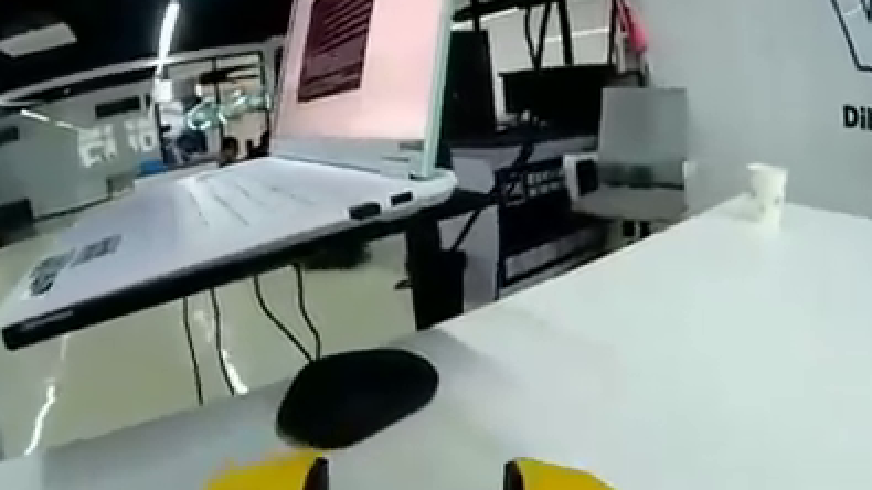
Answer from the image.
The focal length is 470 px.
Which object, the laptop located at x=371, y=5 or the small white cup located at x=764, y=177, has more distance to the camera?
small white cup
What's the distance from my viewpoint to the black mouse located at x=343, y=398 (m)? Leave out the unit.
0.259
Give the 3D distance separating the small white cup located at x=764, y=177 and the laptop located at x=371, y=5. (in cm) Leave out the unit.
59.0
